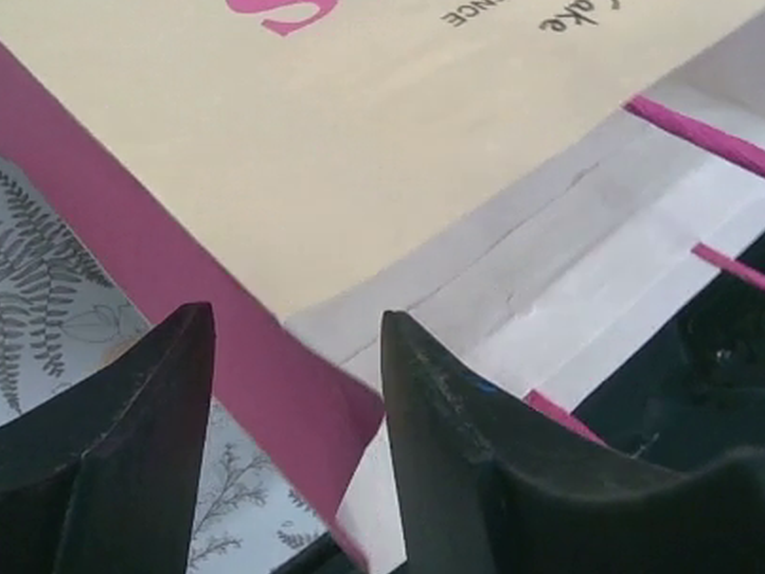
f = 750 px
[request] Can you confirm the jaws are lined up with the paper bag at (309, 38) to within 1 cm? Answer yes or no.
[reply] No.
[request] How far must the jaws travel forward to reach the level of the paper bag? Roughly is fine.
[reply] 6 cm.
